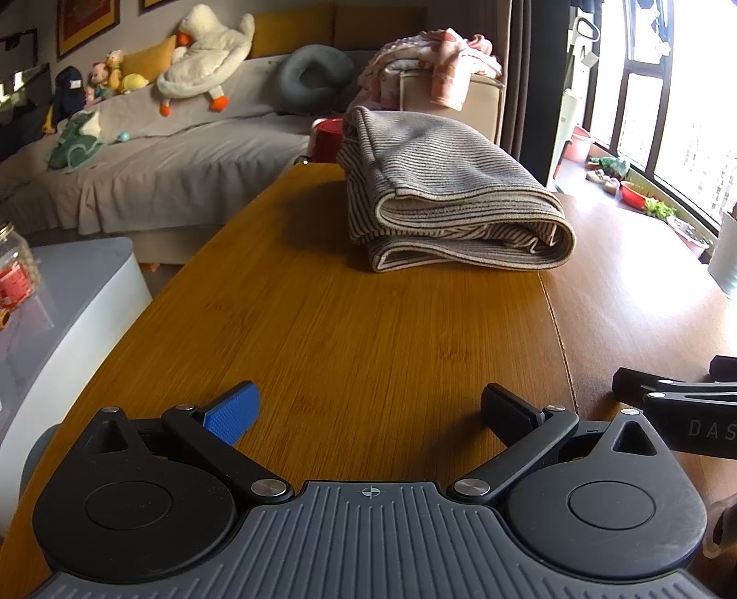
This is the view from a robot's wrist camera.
Now find how far the grey sofa seen at (151, 151) is from the wooden table seen at (368, 323). Report lengths in cm. Digits only.
Answer: 122.4
Now find how far the goose toy seen at (202, 55) is from the spot at (510, 119). Report lengths in cm. Digits only.
Answer: 135.4
Now find how far the spot at (316, 128) is from the grey-and-cream striped garment seen at (442, 193). Report lengths in cm. Digits only.
Answer: 40.2
Now find how far the spot at (155, 165) is from the spot at (538, 150). Report lengths in cm. Digits only.
Answer: 139.7
Now find how far the spot at (243, 342) is from the spot at (549, 97). Report lengths in cm. Digits only.
Answer: 140.2
